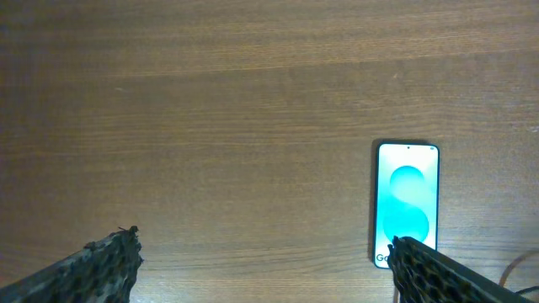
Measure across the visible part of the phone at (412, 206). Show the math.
Physical span ≈ 7.5 cm
Opposite edges: (375, 205), (437, 207)
Span in pixels = √((437 - 375)² + (207 - 205)²) = 62 px
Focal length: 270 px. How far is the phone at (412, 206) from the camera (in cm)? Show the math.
Distance from the camera = focal length · physical span / span in pixels = 270 · 7.5 / 62 = 32.7 cm
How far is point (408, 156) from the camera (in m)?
0.344
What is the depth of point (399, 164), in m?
0.344
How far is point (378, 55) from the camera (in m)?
0.363
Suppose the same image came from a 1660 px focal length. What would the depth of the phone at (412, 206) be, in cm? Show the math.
Distance from the camera = focal length · physical span / span in pixels = 1660 · 7.5 / 62 = 200.8 cm
